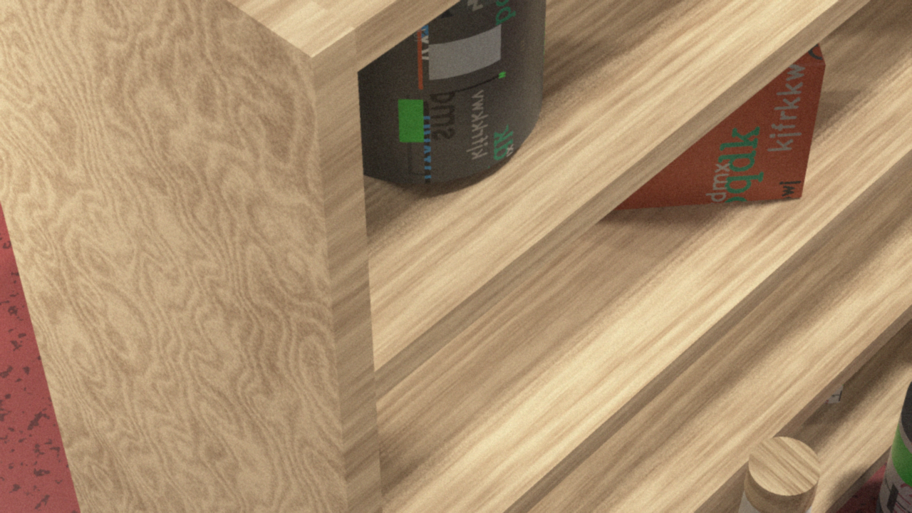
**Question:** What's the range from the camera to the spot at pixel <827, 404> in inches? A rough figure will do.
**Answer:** about 44 inches

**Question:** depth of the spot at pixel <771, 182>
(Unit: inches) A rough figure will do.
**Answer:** about 33 inches

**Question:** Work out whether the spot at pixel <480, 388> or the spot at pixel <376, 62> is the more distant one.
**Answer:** the spot at pixel <480, 388>

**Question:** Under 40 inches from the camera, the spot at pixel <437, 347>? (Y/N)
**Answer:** Y

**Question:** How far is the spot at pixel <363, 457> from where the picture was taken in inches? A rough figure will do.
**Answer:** about 24 inches

